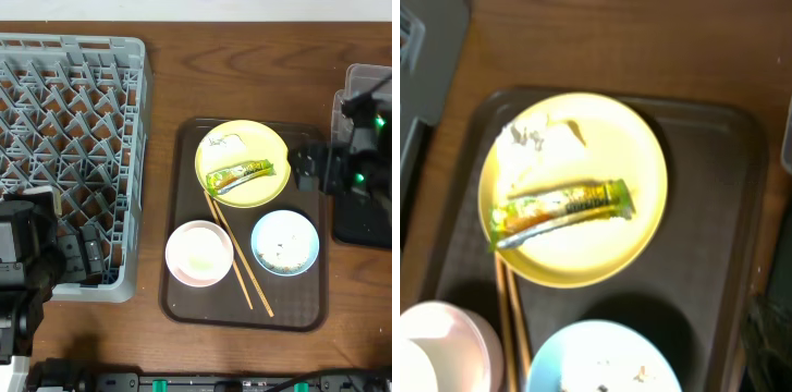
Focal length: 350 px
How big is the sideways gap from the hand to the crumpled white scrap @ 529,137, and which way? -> Left 0.036 m.
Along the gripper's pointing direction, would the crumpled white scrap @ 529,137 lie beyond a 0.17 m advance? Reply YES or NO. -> YES.
